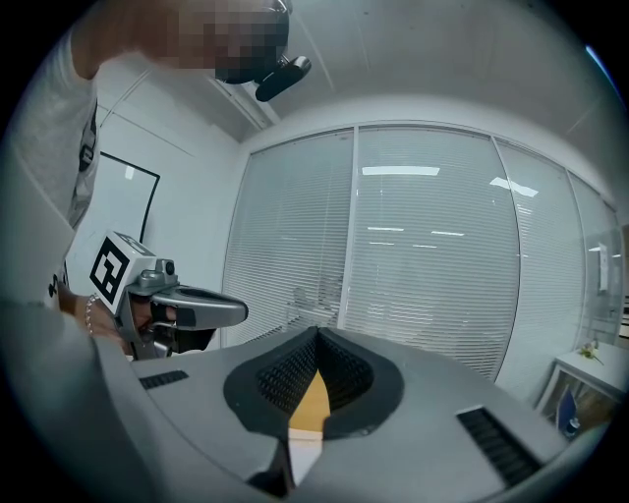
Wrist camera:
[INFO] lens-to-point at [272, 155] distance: 1.250 m
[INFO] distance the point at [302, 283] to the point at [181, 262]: 1.198 m
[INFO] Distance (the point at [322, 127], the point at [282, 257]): 1.158 m
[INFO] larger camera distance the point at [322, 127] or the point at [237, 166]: the point at [237, 166]
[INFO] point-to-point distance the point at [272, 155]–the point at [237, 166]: 0.518 m
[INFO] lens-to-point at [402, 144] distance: 0.802 m
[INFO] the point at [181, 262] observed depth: 1.120 m
